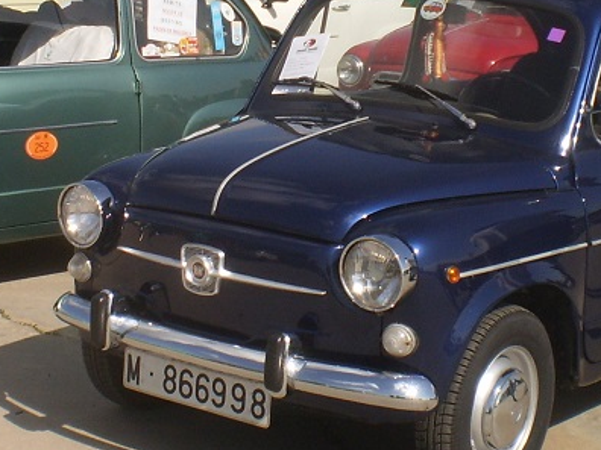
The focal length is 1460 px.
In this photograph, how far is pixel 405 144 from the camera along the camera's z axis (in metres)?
5.08

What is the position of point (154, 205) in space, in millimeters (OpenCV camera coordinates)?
(-492, -66, 4903)

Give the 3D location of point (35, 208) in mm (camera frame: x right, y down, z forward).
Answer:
(-1292, -81, 7088)

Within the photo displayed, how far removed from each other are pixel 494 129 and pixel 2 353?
7.93 ft

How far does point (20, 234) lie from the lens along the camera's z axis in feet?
23.3

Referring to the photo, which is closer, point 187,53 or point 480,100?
point 480,100

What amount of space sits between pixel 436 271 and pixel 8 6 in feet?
12.2

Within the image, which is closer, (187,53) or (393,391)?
(393,391)

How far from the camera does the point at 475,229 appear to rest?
180 inches

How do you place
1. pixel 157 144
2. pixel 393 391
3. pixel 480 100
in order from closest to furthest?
pixel 393 391 → pixel 480 100 → pixel 157 144

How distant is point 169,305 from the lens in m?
4.86

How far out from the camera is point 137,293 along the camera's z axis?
494cm

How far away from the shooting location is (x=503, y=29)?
5.49 meters

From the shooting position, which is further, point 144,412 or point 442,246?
point 144,412

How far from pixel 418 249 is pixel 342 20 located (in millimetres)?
1821

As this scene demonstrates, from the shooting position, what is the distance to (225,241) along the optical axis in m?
4.69

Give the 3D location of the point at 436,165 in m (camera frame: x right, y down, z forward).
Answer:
(0.45, -0.20, 4.85)

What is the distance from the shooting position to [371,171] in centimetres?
476

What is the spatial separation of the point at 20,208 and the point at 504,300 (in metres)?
3.05

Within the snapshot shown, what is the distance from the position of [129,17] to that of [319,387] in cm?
350

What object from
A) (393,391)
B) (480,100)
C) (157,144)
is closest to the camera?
(393,391)

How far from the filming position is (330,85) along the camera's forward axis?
18.7ft

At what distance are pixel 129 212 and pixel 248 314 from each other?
1.98 ft
